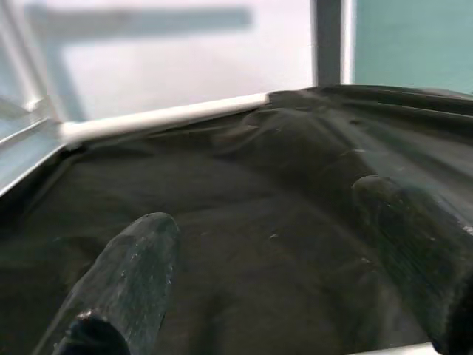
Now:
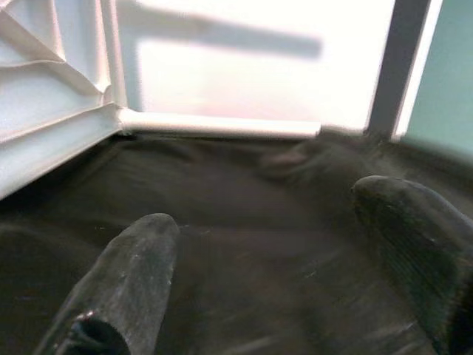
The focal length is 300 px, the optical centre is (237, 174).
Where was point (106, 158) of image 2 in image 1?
[58, 178]
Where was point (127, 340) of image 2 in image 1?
on the gripper
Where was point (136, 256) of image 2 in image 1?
on the gripper
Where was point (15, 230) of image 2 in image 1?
out of view
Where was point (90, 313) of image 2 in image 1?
on the gripper
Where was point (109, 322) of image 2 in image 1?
on the gripper
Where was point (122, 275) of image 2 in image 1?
on the gripper
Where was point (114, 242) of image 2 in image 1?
on the gripper
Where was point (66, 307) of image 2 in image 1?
on the gripper
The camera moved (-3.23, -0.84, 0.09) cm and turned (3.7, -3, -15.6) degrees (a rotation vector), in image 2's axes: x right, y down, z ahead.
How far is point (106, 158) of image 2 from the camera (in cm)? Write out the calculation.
Same point in image 1: (58, 178)
Lens distortion: small
Corrected for the turn = (58, 178) rotated by (-3.7, 3, 15.6) degrees = (82, 152)
Shift in x = 82 - 106 = -24 px
Pixels from centre = 82 - 237 = -155 px
Depth = (focal length * move right - pixels from centre * move ahead) / shift = (300 * (-3.23) - (-155) * 0.09) / (-24) = (-969 - (-13.95)) / (-24) = -955.05 / (-24) = 39.8 cm
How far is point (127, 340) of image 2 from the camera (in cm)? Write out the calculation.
Same point in image 1: it moves with the camera, so can't triangulate
Estimated depth ~ 6.0 cm
